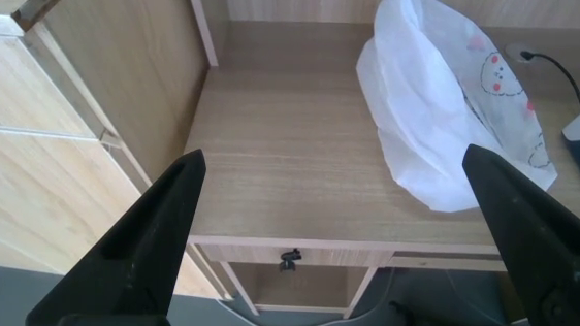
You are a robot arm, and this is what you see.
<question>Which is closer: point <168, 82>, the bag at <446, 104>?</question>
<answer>The bag at <446, 104> is in front.</answer>
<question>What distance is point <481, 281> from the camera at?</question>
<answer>About 107.8 centimetres.</answer>
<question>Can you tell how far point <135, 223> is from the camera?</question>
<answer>Looks like 9.2 centimetres.</answer>
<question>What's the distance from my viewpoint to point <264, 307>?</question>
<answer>About 98.3 centimetres.</answer>
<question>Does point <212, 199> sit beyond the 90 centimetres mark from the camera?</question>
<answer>No</answer>
